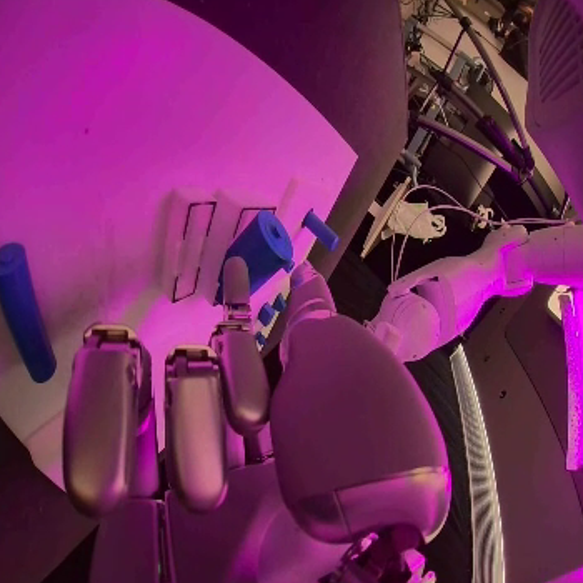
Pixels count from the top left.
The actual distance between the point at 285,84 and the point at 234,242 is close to 8.7 centimeters.
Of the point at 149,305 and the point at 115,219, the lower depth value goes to the point at 115,219.
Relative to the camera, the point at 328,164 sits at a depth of 23.8 centimeters.
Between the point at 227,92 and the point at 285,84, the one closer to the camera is the point at 227,92.
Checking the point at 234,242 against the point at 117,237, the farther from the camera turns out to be the point at 234,242.
